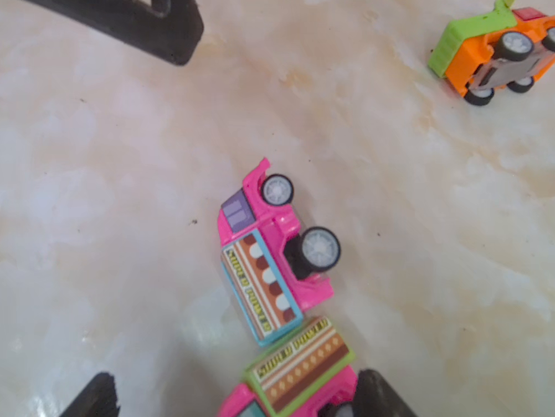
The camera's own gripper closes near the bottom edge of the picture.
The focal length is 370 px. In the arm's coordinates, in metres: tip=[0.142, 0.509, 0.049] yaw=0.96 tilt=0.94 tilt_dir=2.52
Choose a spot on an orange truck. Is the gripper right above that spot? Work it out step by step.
Orange truck: at (496, 50)
Going straight down, the gripper lands at: (229, 390)
Offset right in the image: about 0.111 m
Offset up in the image: about 0.115 m
Image right, in the arm's axes = (cos(yaw), sin(yaw)) = (cos(0.96), sin(0.96)) = (0.574, 0.819)
Image up, in the arm's axes = (-sin(yaw), cos(yaw)) = (-0.819, 0.574)
Move = offset right * image right + offset up * image up = 0.111 * (0.574, 0.819) + 0.115 * (-0.819, 0.574) = (-0.030, 0.157) m
Goal = tip + move = (0.142, 0.509) + (-0.030, 0.157) = (0.112, 0.666) m
Distance to move = sqrt((-0.030)^2 + 0.157^2) = 0.160 m
Lined up (within 0.02 m)? 0.160 >= 0.02, so no
